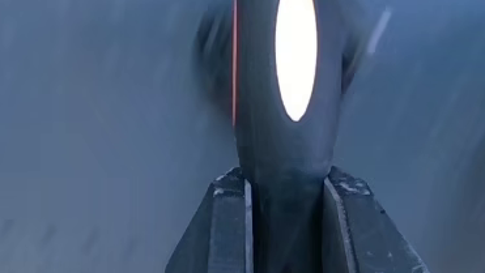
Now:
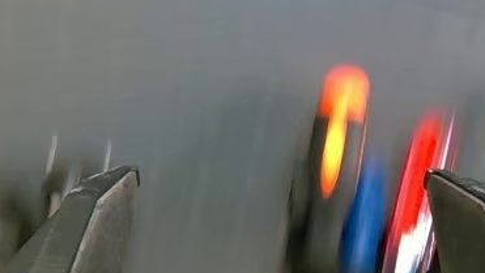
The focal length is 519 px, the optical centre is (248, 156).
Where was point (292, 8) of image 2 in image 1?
out of view
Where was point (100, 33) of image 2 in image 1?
out of view
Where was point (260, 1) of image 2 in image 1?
out of view
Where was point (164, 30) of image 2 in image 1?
out of view
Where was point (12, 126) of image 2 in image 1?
out of view
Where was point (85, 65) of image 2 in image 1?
out of view
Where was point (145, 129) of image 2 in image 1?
out of view
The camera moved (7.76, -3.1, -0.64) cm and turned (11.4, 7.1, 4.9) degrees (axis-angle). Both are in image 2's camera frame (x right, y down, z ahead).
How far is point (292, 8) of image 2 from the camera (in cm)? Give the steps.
Match in image 1: out of view, so can't triangulate
Depth by eye ≈ 24.1 cm
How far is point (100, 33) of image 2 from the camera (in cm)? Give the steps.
Match in image 1: out of view, so can't triangulate
Depth by eye ≈ 22.9 cm
